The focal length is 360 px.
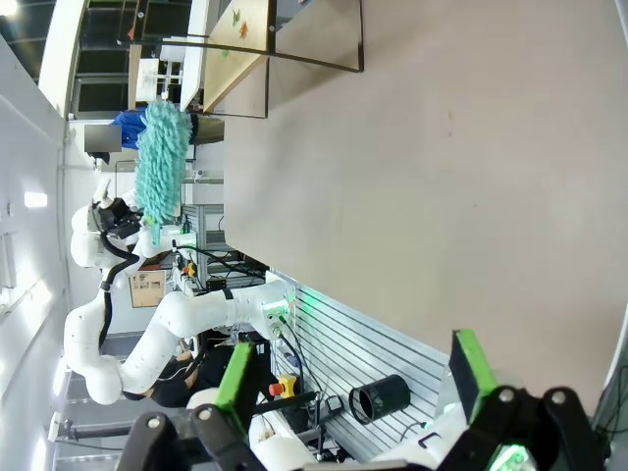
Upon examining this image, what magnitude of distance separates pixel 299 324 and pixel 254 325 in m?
0.156

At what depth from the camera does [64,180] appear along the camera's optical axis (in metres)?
4.784

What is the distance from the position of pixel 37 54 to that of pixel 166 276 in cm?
366.1

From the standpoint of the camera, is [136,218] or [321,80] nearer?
[321,80]

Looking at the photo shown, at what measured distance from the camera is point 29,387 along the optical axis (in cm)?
306.0

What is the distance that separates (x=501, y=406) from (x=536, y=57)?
33.8 cm

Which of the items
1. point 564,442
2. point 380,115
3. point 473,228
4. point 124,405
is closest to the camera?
point 564,442

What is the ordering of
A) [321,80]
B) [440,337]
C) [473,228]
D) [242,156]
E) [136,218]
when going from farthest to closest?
[242,156], [136,218], [321,80], [440,337], [473,228]

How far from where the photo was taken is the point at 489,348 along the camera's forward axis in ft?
1.159

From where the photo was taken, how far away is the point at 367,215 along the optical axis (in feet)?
1.756

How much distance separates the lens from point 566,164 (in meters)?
0.260

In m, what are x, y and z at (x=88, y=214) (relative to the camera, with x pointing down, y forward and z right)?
(-0.078, 0.773, -0.545)

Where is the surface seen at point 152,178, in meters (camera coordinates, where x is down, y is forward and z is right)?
(-0.124, 0.607, -0.285)

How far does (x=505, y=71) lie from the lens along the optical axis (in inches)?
11.81

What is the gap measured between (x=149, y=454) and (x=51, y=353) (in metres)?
5.715

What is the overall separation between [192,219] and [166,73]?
295.6 centimetres

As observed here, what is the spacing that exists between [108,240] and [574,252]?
93.2cm

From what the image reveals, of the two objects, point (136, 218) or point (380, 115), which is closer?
point (380, 115)

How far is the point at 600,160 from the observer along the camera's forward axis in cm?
22.8

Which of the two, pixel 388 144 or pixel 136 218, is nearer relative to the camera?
pixel 388 144

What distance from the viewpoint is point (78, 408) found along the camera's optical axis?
3980 mm

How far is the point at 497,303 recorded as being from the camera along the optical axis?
0.344m

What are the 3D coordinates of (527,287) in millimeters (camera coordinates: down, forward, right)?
(41, 309, 218)
